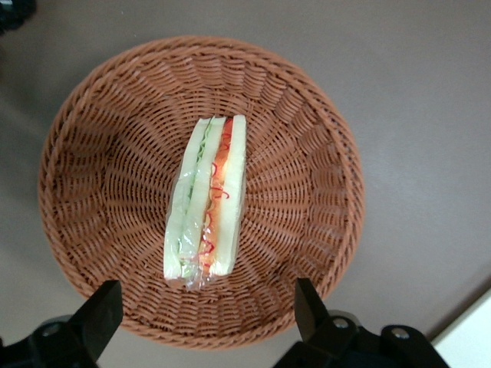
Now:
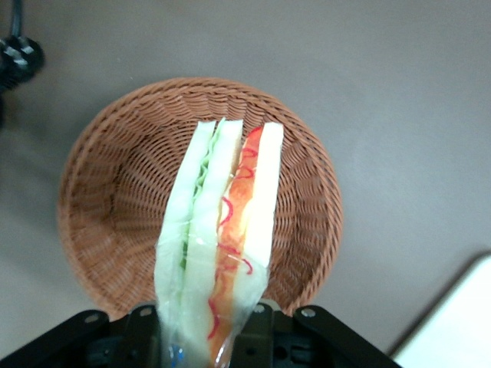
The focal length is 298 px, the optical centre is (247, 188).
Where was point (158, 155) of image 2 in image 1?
[159, 127]
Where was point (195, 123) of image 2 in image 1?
[203, 94]
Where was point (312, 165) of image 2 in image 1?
[335, 152]
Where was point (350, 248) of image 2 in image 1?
[365, 251]
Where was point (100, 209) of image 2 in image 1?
[88, 183]
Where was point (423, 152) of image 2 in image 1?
[457, 150]
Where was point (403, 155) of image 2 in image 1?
[435, 152]
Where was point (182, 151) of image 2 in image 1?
[187, 124]
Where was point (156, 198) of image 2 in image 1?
[152, 177]
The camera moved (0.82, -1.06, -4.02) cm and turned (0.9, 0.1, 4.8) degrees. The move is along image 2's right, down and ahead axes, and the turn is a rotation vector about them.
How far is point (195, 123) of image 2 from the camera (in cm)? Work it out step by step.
In image 1: (203, 94)
Lens distortion: small
With the camera's turn undone = (203, 94) rotated by (-0.9, -0.1, -4.8) degrees = (195, 103)
Shift in y = 103 - 123 = -20 px
Pixels from centre = 103 - 188 = -85 px
Depth = (focal length * move down - pixels from centre * move ahead) / shift = (298 * (-1.06) - (-85) * (-4.02)) / (-20) = (-315.88 - 341.7) / (-20) = -657.58 / (-20) = 32.9 cm
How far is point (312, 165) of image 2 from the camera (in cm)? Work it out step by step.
In image 1: (335, 152)
Lens distortion: small
With the camera's turn undone = (335, 152) rotated by (-0.9, -0.1, -4.8) degrees = (331, 150)
Shift in x = 331 - 312 = 19 px
Pixels from centre = 331 - 247 = 84 px
Depth = (focal length * move right - pixels from centre * move ahead) / shift = (298 * 0.82 - 84 * (-4.02)) / 19 = (244.36 - (-337.68)) / 19 = 582.04 / 19 = 30.6 cm
